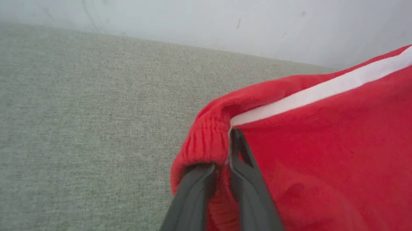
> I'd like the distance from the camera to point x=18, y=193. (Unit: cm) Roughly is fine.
13 cm
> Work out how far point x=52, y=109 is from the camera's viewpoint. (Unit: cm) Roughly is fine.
18 cm
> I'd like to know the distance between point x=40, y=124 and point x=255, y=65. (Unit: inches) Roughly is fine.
9 in
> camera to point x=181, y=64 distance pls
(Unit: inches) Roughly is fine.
10 in
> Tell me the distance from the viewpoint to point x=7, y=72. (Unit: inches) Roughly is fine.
8 in
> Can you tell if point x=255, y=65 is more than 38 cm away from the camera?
No
